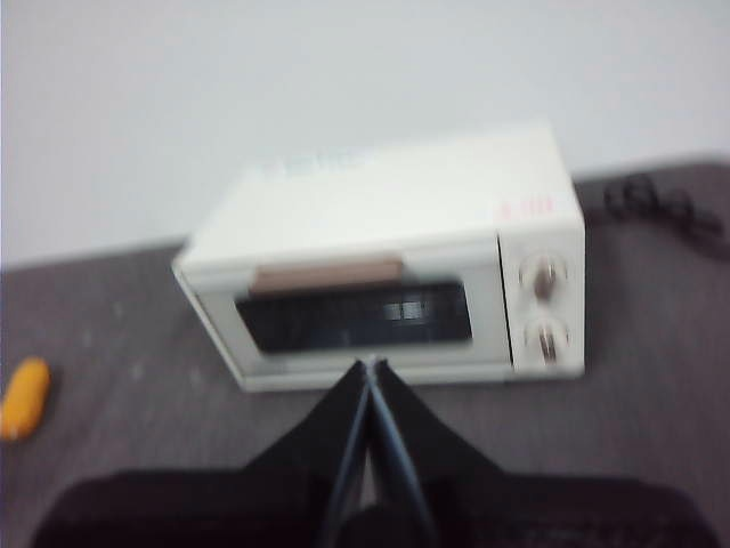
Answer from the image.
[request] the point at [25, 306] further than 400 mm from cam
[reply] yep
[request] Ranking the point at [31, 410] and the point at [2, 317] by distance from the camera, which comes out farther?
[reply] the point at [2, 317]
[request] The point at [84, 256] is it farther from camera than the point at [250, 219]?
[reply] yep
